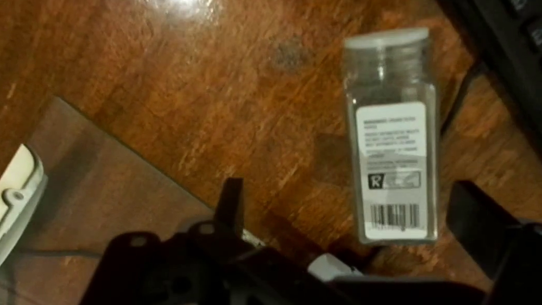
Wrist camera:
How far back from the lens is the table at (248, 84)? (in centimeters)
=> Roughly 22.4 cm
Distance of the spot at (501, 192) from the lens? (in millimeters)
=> Roughly 232 mm
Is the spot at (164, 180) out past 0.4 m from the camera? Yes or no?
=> No
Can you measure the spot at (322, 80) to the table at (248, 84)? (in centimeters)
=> Roughly 4.3 cm
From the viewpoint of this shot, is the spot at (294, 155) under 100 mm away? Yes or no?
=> No
